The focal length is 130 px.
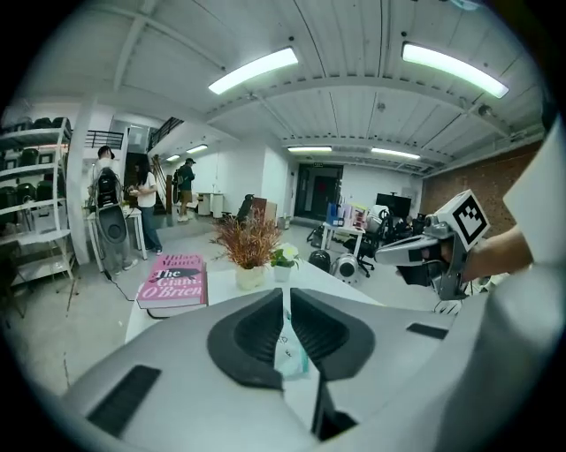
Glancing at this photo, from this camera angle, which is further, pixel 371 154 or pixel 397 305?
pixel 371 154

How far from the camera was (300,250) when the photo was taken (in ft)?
9.054

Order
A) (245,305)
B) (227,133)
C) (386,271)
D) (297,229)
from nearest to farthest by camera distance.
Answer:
(245,305)
(386,271)
(227,133)
(297,229)

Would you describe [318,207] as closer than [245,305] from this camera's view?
No

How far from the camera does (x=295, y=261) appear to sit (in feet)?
1.532

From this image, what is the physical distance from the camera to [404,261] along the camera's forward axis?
15.5 cm

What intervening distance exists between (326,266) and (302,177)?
12.800 ft

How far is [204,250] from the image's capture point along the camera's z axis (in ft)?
7.264

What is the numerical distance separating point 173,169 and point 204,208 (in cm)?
287.0

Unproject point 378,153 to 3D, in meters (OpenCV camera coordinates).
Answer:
(2.731, -2.053, 3.054)

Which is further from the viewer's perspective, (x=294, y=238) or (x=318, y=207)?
(x=318, y=207)

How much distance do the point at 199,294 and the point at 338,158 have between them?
16.206 ft

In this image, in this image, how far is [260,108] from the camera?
6.888ft

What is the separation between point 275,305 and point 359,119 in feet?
10.853

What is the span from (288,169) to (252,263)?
445.4 cm

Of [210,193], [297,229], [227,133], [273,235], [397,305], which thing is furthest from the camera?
[297,229]

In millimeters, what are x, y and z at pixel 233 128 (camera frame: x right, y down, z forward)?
(-1310, -2528, 2918)

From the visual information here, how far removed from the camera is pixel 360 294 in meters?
0.424

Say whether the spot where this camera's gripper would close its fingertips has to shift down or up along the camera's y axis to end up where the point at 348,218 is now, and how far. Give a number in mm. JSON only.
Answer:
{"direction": "up", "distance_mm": 140}

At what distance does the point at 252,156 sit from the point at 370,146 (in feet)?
9.895

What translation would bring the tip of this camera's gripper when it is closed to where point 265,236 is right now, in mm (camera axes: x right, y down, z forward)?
(-62, -18, 299)

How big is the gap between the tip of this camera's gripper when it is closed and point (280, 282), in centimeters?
40.3

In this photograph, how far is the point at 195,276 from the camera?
1.051ft

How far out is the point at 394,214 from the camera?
138.84 inches

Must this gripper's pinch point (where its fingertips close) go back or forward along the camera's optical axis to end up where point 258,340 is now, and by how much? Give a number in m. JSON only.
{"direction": "back", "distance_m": 0.041}

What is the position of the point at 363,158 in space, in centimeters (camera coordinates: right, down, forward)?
(260.9, -217.9, 371.8)

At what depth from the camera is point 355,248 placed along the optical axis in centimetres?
171.5
